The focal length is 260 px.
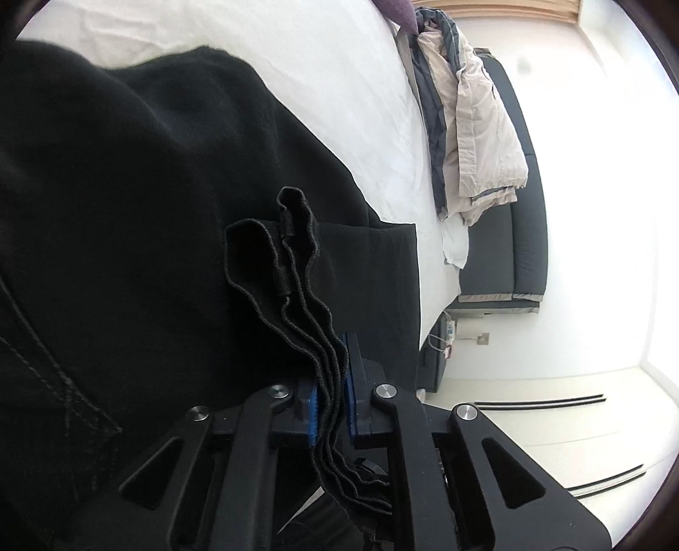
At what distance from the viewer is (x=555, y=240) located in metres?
1.275

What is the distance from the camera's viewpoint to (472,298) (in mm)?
1583

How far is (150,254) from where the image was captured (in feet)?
0.288

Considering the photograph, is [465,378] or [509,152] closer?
[509,152]

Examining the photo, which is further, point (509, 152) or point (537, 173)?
point (537, 173)

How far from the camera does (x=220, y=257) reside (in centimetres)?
11.3

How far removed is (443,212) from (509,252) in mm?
835

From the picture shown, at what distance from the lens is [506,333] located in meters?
1.546

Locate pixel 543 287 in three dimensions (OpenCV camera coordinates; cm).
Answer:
(140.7, 5.9, 131.7)

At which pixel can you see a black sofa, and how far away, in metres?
(522,211), 1.314 metres

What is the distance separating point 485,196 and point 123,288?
45.42 inches

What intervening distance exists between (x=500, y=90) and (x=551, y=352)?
75.98 inches

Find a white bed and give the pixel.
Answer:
[339, 85]

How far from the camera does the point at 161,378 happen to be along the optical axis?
3.50 inches

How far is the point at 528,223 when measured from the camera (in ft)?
4.297

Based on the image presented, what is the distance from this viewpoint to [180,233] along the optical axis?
0.320 ft

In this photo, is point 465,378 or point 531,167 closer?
point 531,167

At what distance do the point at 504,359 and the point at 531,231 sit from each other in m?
0.941

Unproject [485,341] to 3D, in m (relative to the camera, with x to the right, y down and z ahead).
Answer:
(1.118, 0.462, 1.637)
